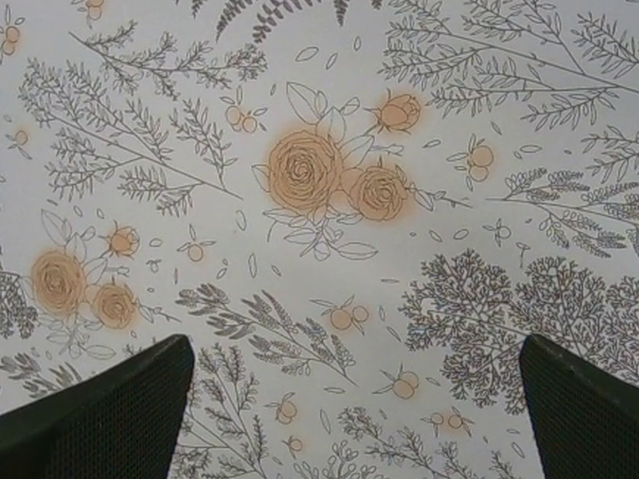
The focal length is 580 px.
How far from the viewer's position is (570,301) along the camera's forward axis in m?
0.257

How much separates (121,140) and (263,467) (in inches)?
7.86

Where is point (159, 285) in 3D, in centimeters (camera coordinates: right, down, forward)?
(-9.0, 2.7, 33.2)

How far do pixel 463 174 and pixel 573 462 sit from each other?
180mm

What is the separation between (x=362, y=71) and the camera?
0.283 m

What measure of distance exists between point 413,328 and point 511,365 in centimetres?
5.1

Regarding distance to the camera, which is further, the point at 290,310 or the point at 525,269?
the point at 290,310

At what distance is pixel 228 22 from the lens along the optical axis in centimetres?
30.5

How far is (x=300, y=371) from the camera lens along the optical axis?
0.307 metres

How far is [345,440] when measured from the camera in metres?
0.301

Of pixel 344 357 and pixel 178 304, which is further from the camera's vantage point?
pixel 178 304

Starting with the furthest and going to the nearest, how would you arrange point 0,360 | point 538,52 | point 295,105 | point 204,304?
point 0,360
point 204,304
point 295,105
point 538,52

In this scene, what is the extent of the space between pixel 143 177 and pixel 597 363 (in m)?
0.255

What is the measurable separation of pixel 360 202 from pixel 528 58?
0.101 meters

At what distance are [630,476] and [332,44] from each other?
0.246 m

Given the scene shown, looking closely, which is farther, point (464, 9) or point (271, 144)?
point (271, 144)

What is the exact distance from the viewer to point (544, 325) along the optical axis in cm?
26.2

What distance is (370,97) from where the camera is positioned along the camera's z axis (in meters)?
0.282

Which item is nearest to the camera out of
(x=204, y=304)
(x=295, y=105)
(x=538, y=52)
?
(x=538, y=52)

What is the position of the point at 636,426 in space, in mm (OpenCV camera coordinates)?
(48, 28, 82)

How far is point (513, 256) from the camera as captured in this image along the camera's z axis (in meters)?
0.265

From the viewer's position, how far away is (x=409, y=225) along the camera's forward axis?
0.921 feet

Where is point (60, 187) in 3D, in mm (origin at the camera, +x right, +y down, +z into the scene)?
(-151, -30, 350)
